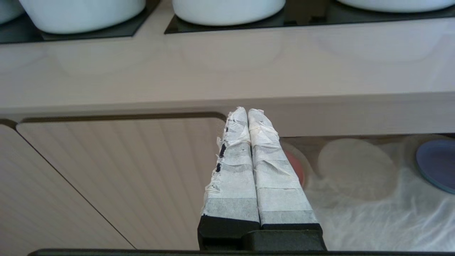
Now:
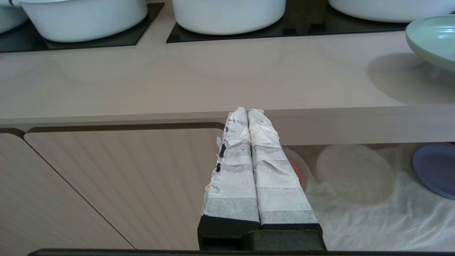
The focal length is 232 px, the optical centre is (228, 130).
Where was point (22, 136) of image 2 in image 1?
[14, 128]
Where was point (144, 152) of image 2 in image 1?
[141, 143]
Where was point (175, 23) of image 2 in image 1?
[174, 15]
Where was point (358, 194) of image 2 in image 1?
[360, 190]
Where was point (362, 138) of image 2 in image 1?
[365, 129]
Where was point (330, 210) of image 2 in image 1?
[332, 206]
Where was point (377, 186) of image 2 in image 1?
[380, 182]
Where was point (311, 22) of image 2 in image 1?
[313, 13]
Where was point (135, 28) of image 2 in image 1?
[133, 19]
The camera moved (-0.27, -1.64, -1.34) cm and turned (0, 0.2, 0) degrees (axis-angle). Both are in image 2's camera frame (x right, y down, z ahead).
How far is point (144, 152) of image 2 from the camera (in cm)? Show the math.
Same point in image 1: (141, 143)
Lens distortion: small
Corrected for the turn = (141, 143) rotated by (0, -0.2, 0) degrees = (140, 143)
Parallax in y = 143 − 152 = -9 px, too small to triangulate
Depth by eye ≈ 43.8 cm
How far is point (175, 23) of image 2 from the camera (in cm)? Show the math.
Same point in image 1: (174, 15)
Lens distortion: small
Corrected for the turn = (174, 15) rotated by (0, -0.2, 0) degrees = (173, 15)
Parallax in y = 15 − 23 = -8 px, too small to triangulate
Depth by eye ≈ 66.0 cm
